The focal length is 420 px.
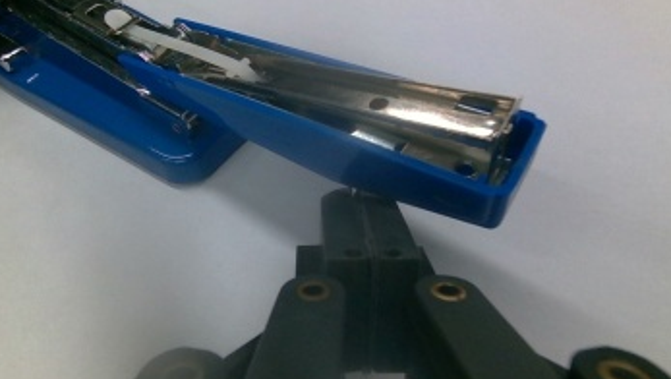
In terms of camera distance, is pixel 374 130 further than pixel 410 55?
No

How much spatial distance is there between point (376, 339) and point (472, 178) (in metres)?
0.03

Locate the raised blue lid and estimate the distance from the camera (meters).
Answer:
[372,149], 0.078 meters

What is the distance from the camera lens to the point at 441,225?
126mm

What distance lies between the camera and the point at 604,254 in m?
0.12

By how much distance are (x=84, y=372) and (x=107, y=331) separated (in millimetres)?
10

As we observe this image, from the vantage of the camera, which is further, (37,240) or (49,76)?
(49,76)

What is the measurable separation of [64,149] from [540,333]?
156mm

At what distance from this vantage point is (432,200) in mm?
79

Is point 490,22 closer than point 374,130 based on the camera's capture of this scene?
No

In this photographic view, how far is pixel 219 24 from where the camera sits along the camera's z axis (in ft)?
0.60

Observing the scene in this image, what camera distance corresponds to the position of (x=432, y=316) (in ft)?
0.20

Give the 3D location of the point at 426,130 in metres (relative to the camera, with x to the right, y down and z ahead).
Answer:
(0.017, -0.011, 0.080)

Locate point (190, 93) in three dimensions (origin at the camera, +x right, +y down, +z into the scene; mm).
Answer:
(-40, -26, 114)

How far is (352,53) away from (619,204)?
0.356 ft

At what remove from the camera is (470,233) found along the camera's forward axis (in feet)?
0.41

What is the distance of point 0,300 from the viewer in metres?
0.11

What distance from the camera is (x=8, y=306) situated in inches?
4.22
